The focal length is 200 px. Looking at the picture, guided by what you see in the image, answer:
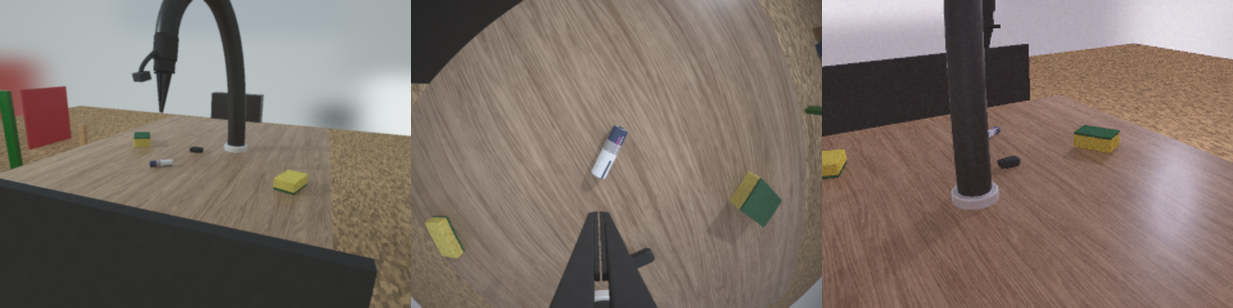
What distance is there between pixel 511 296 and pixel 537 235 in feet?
0.80

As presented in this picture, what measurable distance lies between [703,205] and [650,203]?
0.10 metres

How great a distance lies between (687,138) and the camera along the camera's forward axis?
0.27 metres

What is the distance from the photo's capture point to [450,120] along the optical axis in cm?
23.9

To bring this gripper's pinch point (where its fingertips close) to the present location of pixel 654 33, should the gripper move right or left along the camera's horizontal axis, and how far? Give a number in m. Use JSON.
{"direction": "right", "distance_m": 0.065}

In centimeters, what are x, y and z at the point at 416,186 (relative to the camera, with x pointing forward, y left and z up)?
(26.0, 43.1, -7.3)

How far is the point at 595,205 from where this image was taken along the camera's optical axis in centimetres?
28.6

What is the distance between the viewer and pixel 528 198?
27.8 centimetres

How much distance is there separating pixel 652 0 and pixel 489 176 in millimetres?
370

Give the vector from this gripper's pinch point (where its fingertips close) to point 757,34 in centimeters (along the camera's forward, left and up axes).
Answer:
(13.7, -26.2, 23.9)

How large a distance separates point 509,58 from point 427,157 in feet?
0.85

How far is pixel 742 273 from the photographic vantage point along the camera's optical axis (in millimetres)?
362

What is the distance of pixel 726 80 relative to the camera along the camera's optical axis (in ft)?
0.83

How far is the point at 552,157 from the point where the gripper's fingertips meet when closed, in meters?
0.19

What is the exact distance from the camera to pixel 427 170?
254 mm

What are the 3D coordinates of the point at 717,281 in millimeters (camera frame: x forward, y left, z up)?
(358, -249, -303)

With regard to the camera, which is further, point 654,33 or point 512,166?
point 512,166

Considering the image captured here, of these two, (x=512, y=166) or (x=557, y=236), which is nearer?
(x=512, y=166)

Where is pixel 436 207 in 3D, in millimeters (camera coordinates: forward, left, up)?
(273, 373, -114)

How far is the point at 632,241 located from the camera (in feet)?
1.01

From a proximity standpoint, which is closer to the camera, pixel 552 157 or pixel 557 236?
pixel 552 157

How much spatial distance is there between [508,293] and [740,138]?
584 millimetres

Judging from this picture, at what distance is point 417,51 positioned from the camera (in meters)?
0.30

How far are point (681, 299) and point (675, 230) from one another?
23.5 cm

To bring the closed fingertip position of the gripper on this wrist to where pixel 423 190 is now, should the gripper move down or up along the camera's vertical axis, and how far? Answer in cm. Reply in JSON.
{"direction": "down", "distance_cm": 4.8}
